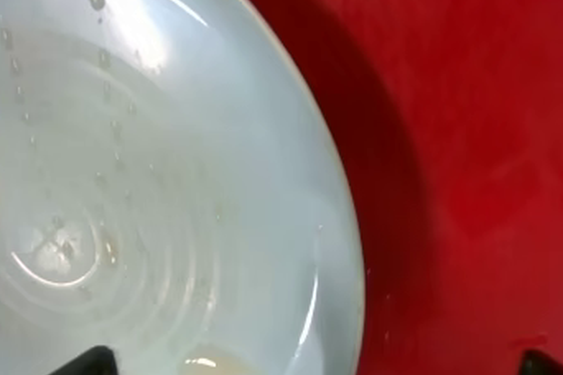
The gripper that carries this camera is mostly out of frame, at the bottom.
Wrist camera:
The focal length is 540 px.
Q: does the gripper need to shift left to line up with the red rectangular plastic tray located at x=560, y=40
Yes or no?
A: no
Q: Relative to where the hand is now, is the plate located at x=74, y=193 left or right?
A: left
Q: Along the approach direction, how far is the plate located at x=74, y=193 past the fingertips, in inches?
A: 2.1 in
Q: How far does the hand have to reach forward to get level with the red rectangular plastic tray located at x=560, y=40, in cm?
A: 4.2 cm
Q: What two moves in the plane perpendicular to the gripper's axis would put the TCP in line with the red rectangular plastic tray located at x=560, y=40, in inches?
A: right: 2.0 in, up: 2.0 in
